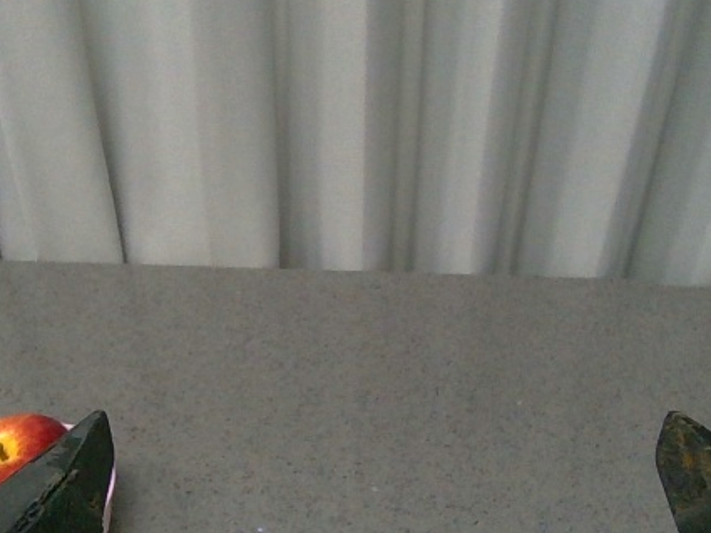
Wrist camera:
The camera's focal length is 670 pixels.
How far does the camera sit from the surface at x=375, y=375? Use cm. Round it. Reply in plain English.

From the viewpoint of this photo, the surface at x=375, y=375 is 56 cm away.

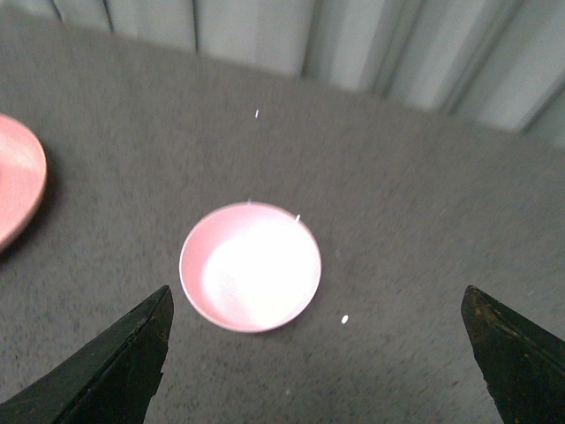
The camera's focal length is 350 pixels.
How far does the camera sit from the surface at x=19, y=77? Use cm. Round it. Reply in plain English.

From the viewpoint of this photo, the surface at x=19, y=77 is 47 cm away.

